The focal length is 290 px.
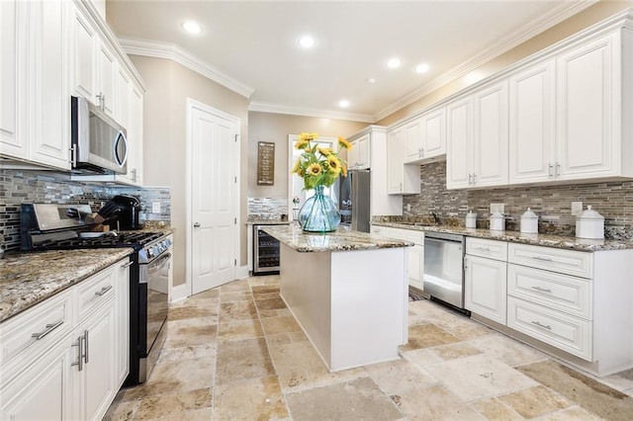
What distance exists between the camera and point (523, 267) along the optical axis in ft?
7.60

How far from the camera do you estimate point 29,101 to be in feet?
4.23

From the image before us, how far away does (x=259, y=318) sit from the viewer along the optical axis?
281cm

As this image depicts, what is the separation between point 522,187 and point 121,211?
13.0ft

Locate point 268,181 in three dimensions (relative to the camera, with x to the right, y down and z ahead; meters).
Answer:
(-0.83, -0.51, 5.01)

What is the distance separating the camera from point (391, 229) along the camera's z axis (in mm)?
4043

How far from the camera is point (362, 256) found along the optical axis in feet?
6.43

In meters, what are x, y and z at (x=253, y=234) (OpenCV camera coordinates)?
(-0.97, 0.37, 4.47)

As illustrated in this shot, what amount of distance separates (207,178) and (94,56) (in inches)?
74.5

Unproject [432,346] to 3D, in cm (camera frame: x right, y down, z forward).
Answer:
(91, 107, 227)

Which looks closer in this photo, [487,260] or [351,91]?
[487,260]

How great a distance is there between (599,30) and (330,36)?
86.1 inches

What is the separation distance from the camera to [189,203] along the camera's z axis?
3.44m

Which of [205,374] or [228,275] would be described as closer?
[205,374]

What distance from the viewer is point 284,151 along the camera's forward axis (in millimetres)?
5160

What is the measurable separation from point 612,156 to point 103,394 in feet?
11.0

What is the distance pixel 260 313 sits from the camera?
2.94m

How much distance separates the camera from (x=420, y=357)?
2.10 meters

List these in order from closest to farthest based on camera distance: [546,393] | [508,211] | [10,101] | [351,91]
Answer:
[10,101], [546,393], [508,211], [351,91]

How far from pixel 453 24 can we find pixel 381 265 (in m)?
2.50

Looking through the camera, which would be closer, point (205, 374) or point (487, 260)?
point (205, 374)

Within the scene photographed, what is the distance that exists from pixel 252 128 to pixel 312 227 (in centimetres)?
324

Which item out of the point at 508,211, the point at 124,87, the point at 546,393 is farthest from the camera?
the point at 508,211
